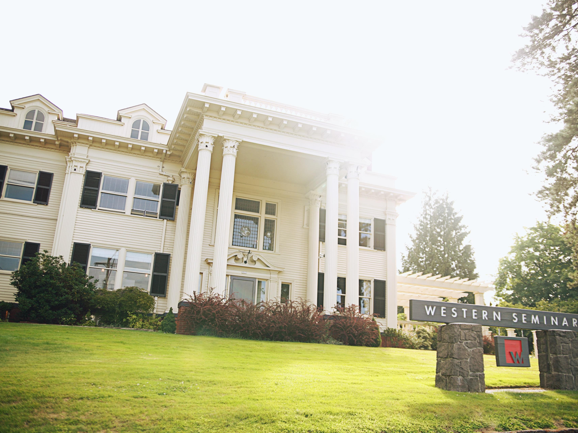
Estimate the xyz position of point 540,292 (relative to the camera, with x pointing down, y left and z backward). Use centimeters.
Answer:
(610, -2031, -3463)

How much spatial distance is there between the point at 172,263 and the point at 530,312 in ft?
43.5

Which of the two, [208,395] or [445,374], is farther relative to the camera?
[445,374]

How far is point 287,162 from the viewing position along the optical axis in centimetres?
1836

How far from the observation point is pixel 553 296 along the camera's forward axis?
34.1 metres

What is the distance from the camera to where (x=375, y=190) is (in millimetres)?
21410

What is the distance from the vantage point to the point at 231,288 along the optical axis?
1864 cm

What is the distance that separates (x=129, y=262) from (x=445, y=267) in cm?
3147

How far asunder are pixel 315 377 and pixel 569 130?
379 inches

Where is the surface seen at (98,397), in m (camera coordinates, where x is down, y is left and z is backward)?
(2.22, 2.33, -5.34)

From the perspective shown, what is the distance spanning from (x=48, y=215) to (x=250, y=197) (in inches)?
325

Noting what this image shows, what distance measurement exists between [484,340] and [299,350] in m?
13.3

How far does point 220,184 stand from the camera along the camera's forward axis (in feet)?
52.3

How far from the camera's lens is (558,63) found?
11741mm

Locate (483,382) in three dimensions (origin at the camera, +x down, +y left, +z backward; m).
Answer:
(3.01, -3.54, -7.82)

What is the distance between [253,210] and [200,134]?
16.5 feet

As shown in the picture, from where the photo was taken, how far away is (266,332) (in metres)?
13.9

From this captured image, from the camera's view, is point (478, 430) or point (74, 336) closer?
point (478, 430)

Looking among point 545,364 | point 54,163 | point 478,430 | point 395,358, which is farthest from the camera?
point 54,163

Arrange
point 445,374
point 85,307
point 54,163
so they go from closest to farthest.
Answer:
point 445,374
point 85,307
point 54,163

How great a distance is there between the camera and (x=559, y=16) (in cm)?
1123

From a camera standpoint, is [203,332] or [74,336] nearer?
[74,336]

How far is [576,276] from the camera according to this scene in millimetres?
12713
